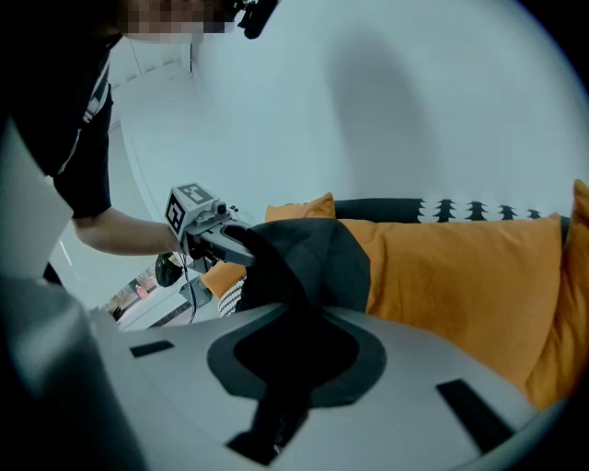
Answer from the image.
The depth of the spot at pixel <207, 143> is 1.206 m.
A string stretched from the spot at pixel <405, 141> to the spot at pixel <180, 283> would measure 1.932 m.
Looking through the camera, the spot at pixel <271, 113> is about 0.519 m away.
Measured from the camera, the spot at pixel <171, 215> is 0.196 m away.
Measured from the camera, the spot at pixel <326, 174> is 0.492 m away.
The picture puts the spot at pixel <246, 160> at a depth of 0.931 m.
